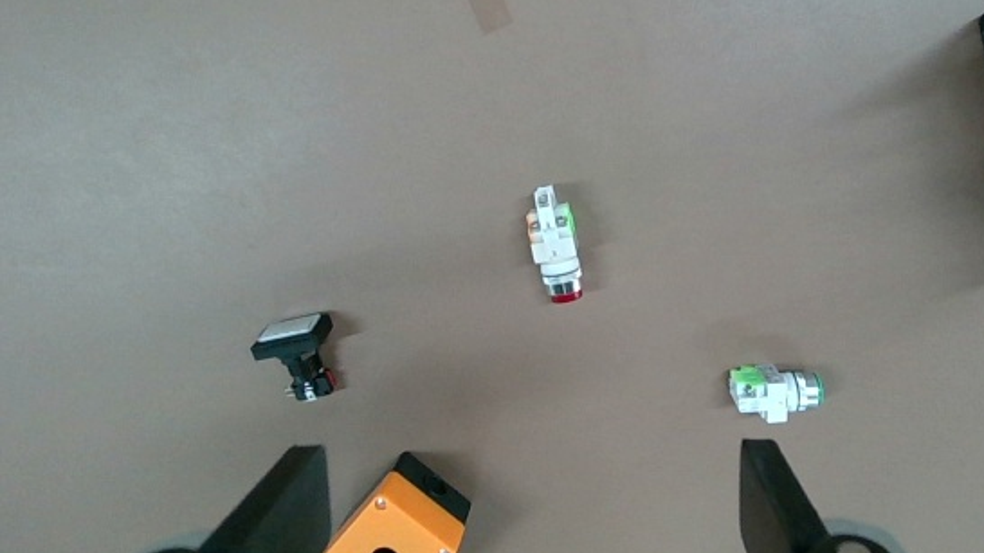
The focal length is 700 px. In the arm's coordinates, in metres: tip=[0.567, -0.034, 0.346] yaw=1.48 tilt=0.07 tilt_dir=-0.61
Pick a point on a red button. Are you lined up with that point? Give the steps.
Red button: at (555, 245)
Where the gripper would land: (586, 206)
Offset right in the picture ≈ -0.020 m
Offset up in the picture ≈ -0.021 m
Picture right, in the arm's axes = (cos(yaw), sin(yaw)) = (cos(1.48), sin(1.48)) = (0.091, 0.996)
Picture up, in the arm's axes = (-sin(yaw), cos(yaw)) = (-0.996, 0.091)
Move = offset right × picture right + offset up × picture up = -0.020 × (0.091, 0.996) + (-0.021) × (-0.996, 0.091) = (0.019, -0.022) m
Target = tip + move = (0.567, -0.034) + (0.019, -0.022) = (0.586, -0.056) m
Length of the move = √(0.019² + (-0.022)²) = 0.029 m
Lined up (within 0.02 m)? 0.029 ≥ 0.02, so no
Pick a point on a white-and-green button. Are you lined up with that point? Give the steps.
White-and-green button: at (775, 391)
Where the gripper would land: (586, 206)
Offset right in the picture ≈ 0.133 m
Offset up in the picture ≈ -0.131 m
Picture right, in the arm's axes = (cos(yaw), sin(yaw)) = (cos(1.48), sin(1.48)) = (0.091, 0.996)
Picture up, in the arm's axes = (-sin(yaw), cos(yaw)) = (-0.996, 0.091)
Move = offset right × picture right + offset up × picture up = 0.133 × (0.091, 0.996) + (-0.131) × (-0.996, 0.091) = (0.143, 0.121) m
Target = tip + move = (0.567, -0.034) + (0.143, 0.121) = (0.710, 0.087) m
Length of the move = √(0.143² + 0.121²) = 0.187 m
Lined up (within 0.02 m)? 0.187 ≥ 0.02, so no
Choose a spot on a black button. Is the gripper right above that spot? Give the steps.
Black button: at (298, 353)
Where the gripper would land: (586, 206)
Offset right in the picture ≈ -0.211 m
Offset up in the picture ≈ -0.100 m
Picture right, in the arm's axes = (cos(yaw), sin(yaw)) = (cos(1.48), sin(1.48)) = (0.091, 0.996)
Picture up, in the arm's axes = (-sin(yaw), cos(yaw)) = (-0.996, 0.091)
Move = offset right × picture right + offset up × picture up = -0.211 × (0.091, 0.996) + (-0.100) × (-0.996, 0.091) = (0.080, -0.219) m
Target = tip + move = (0.567, -0.034) + (0.080, -0.219) = (0.647, -0.253) m
Length of the move = √(0.080² + (-0.219)²) = 0.233 m
Lined up (within 0.02 m)? 0.233 ≥ 0.02, so no
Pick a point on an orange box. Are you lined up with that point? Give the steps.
Orange box: at (393, 544)
Where the gripper would land: (586, 206)
Offset right in the picture ≈ -0.140 m
Offset up in the picture ≈ -0.230 m
Picture right, in the arm's axes = (cos(yaw), sin(yaw)) = (cos(1.48), sin(1.48)) = (0.091, 0.996)
Picture up, in the arm's axes = (-sin(yaw), cos(yaw)) = (-0.996, 0.091)
Move = offset right × picture right + offset up × picture up = -0.140 × (0.091, 0.996) + (-0.230) × (-0.996, 0.091) = (0.216, -0.160) m
Target = tip + move = (0.567, -0.034) + (0.216, -0.160) = (0.783, -0.194) m
Length of the move = √(0.216² + (-0.160)²) = 0.269 m
Lined up (within 0.02 m)? 0.269 ≥ 0.02, so no
